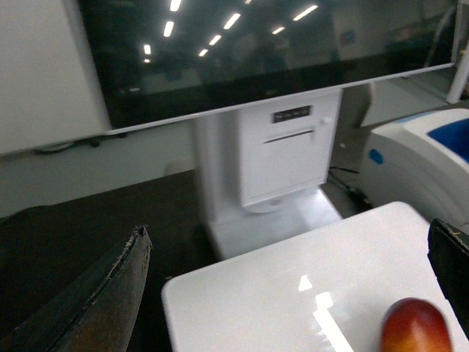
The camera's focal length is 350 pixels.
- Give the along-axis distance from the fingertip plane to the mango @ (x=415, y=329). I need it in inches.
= 4.1
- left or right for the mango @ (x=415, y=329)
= right
